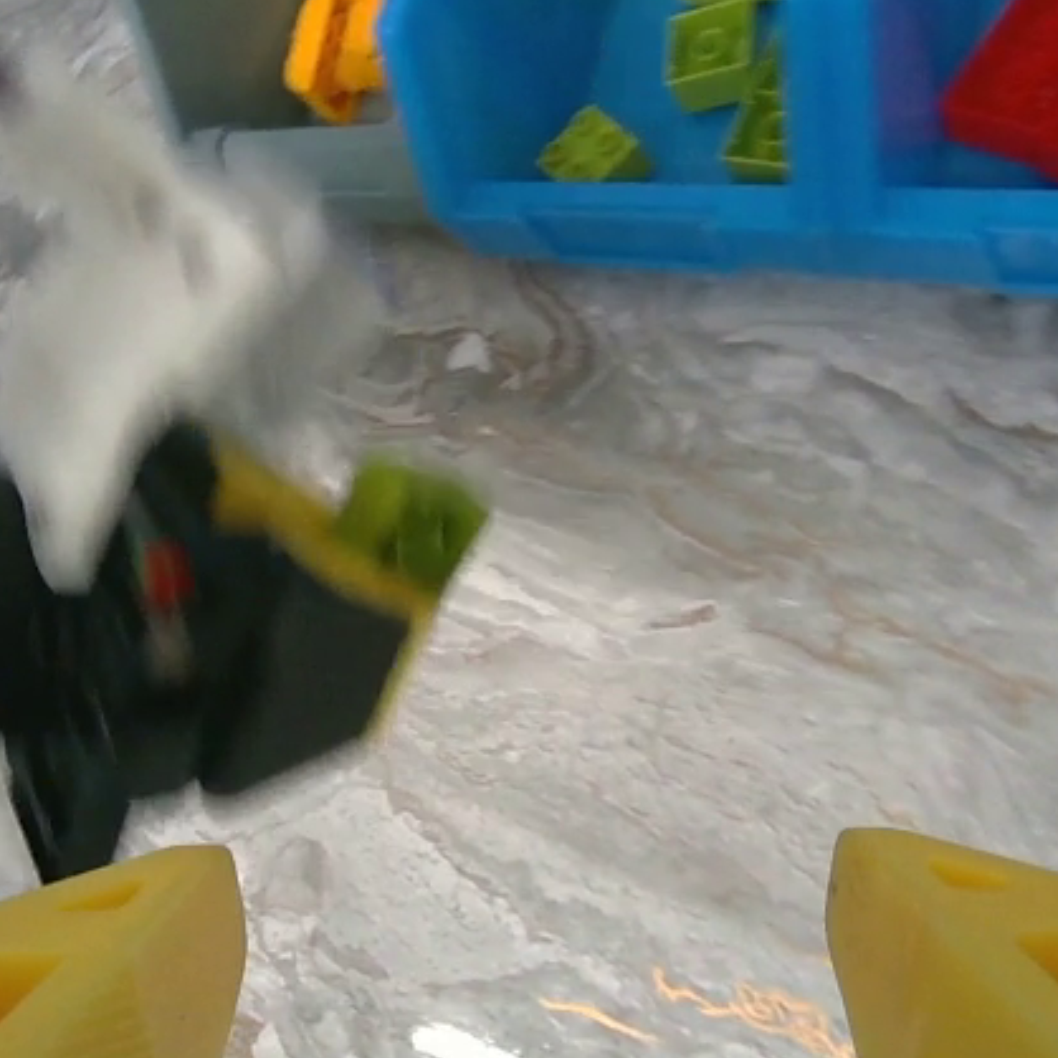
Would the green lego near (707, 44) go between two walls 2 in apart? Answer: yes
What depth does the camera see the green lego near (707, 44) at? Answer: 371 mm
